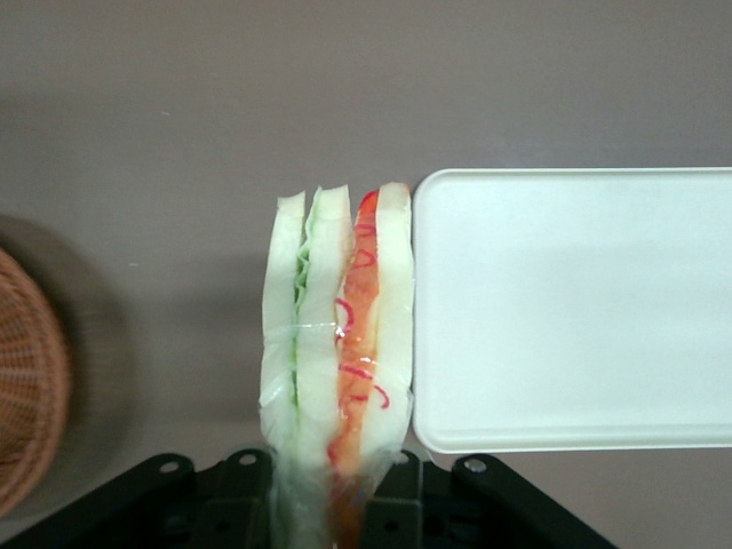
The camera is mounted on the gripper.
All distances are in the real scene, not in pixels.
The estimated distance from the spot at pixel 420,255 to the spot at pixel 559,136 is 16.7 cm.
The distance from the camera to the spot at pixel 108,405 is 41.8 cm.
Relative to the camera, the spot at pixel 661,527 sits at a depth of 43.5 cm.
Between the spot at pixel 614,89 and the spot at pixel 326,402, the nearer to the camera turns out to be the spot at pixel 326,402.
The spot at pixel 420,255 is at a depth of 40.9 cm.
